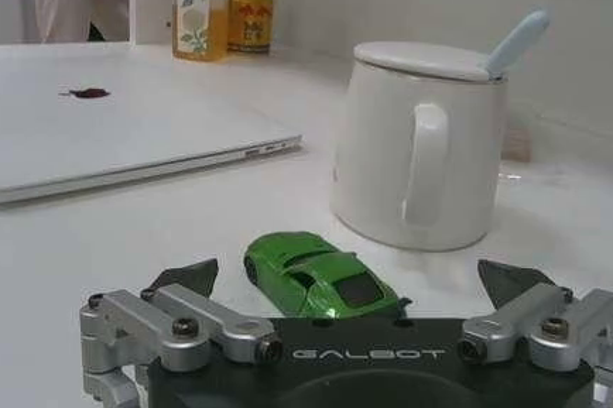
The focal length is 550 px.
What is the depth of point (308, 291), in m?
0.21
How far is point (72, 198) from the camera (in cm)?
30.1
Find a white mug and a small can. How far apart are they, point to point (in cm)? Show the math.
White mug: at (415, 178), depth ~ 24.6 cm
Small can: at (249, 2), depth ~ 71.5 cm
Difference in the image plane ~ 24.2 cm
Depth difference = 71.5 - 24.6 = 46.9 cm
Total distance = sqrt(difference in the image plane**2 + depth difference**2) = sqrt(24.2**2 + 46.9**2) = 52.8 cm
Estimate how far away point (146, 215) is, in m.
0.29
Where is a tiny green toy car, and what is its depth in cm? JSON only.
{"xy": [311, 280], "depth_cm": 21.4}
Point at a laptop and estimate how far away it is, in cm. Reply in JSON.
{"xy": [38, 126], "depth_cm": 37.0}
